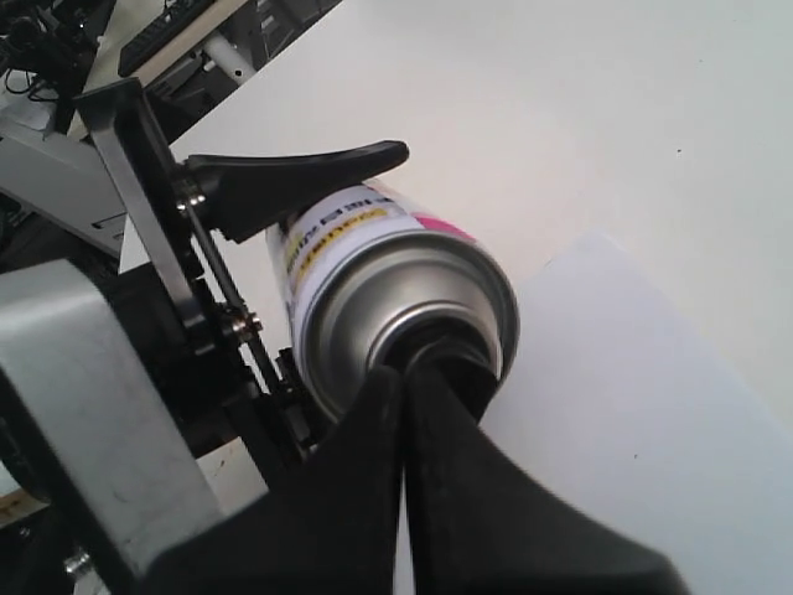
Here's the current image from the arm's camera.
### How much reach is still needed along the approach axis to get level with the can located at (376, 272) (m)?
Still 0.04 m.

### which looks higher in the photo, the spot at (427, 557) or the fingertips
The fingertips are higher in the photo.

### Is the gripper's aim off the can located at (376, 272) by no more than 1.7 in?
Yes.

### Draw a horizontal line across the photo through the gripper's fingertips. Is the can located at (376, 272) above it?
Yes.

